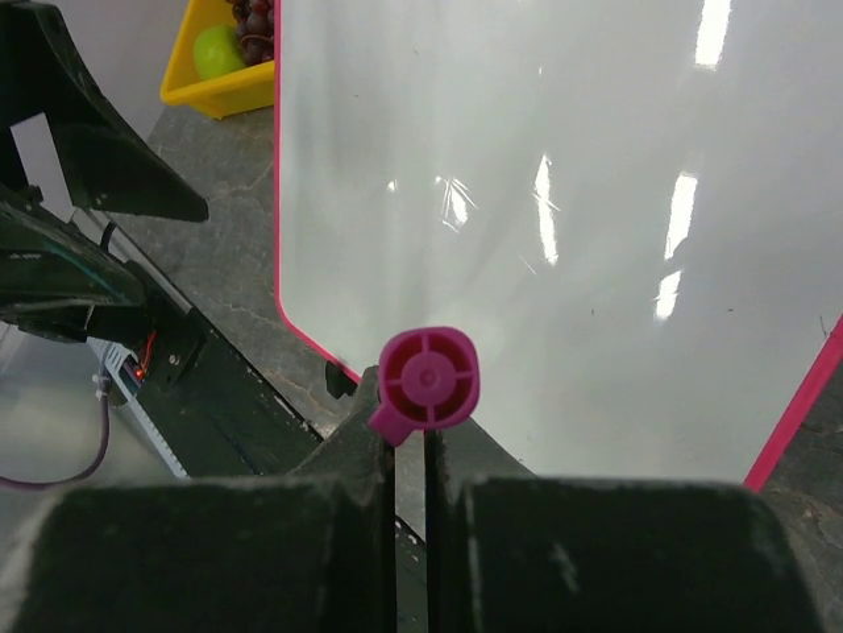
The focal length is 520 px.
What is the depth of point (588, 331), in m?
0.230
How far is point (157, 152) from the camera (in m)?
0.670
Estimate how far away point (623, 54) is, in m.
0.190
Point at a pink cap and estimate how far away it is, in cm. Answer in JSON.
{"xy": [428, 375], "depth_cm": 8.9}
